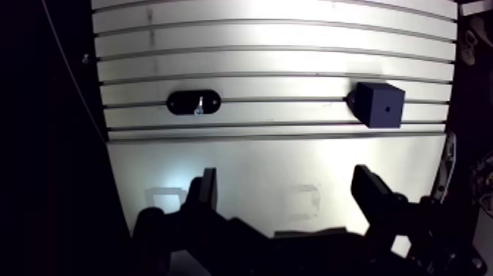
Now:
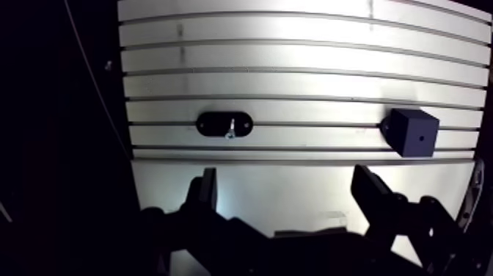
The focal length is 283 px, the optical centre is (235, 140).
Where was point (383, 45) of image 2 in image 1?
[346, 22]
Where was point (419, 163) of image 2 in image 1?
[388, 135]
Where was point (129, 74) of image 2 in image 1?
[102, 59]
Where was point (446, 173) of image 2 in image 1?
[417, 146]
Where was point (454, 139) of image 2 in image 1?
[423, 112]
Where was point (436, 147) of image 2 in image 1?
[404, 119]
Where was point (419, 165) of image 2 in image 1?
[388, 138]
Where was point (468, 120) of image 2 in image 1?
[437, 93]
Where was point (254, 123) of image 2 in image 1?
[222, 100]
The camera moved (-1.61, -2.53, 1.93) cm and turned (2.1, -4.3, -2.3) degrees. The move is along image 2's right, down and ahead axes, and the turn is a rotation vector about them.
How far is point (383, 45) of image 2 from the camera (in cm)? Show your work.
Match in image 1: (346, 22)
Lens distortion: too large to triangulate
Depth by eye ≈ 44.7 cm
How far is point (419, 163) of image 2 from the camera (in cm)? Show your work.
Match in image 1: (388, 135)
Lens distortion: too large to triangulate
Depth by eye ≈ 51.7 cm
